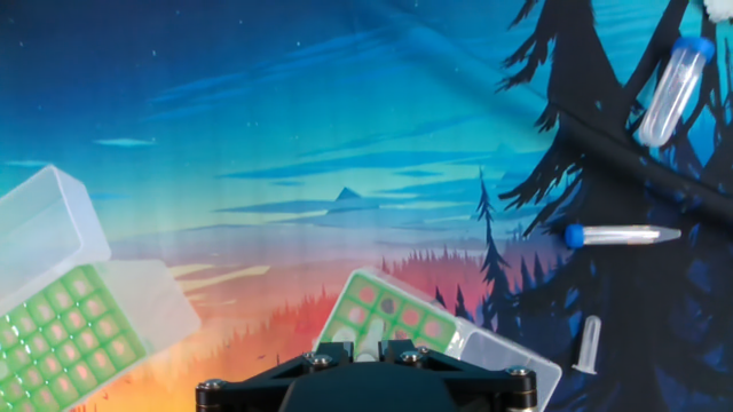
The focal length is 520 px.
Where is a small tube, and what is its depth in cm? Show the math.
Pixel: (693, 50)
Edges: (644, 144), (700, 38)
Apparent span = √((700 − 644)² + (144 − 38)²) = 120 px
Physical span ≈ 10.7 cm
Depth = focal length × physical span / apparent span = 520 × 10.7 / 120 = 46.4 cm
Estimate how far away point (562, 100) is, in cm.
50.9
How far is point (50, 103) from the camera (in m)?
0.530
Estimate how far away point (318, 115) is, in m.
0.519
